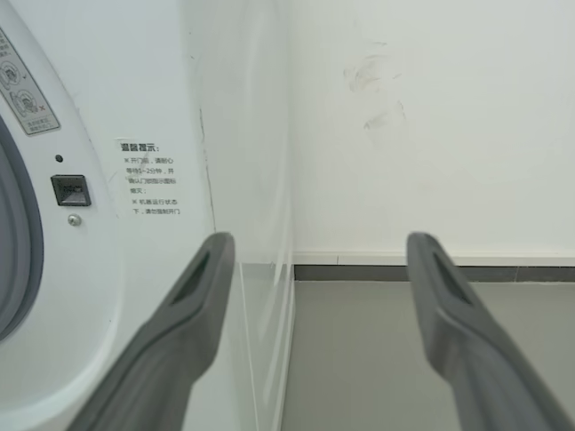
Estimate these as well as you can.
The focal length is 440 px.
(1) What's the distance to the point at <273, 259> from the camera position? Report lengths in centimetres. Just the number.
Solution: 56.4
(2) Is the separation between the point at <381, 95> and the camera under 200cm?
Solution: Yes
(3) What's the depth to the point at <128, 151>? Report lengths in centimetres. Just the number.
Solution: 26.4
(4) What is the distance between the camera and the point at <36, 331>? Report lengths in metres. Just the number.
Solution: 0.370
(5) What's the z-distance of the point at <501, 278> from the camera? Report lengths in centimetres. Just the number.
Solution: 97.1
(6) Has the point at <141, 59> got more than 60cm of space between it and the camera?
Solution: No
